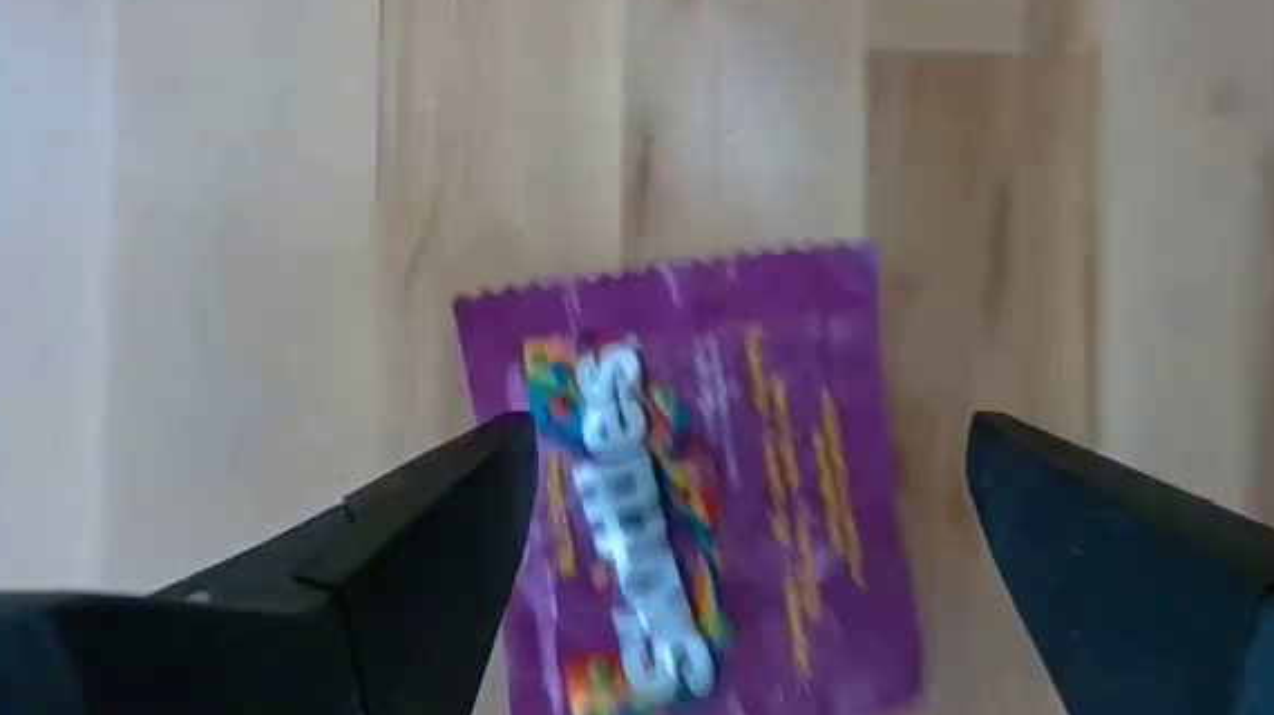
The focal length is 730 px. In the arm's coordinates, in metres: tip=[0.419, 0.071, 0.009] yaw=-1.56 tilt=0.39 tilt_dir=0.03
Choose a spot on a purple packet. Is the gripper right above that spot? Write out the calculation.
Purple packet: at (702, 472)
Going straight down, the gripper lands at: (755, 438)
Offset right in the image ≈ -0.009 m
Offset up in the image ≈ -0.006 m
Image right, in the arm's axes = (cos(yaw), sin(yaw)) = (cos(-1.56), sin(-1.56)) = (0.011, -1.000)
Image up, in the arm's axes = (-sin(yaw), cos(yaw)) = (1.000, 0.011)
Move = offset right × image right + offset up × image up = -0.009 × (0.011, -1.000) + (-0.006) × (1.000, 0.011) = (-0.006, 0.009) m
Target = tip + move = (0.419, 0.071) + (-0.006, 0.009) = (0.413, 0.080) m
Length of the move = √((-0.006)² + 0.009²) = 0.011 m
Lined up (within 0.02 m)? 0.011 < 0.02, so yes
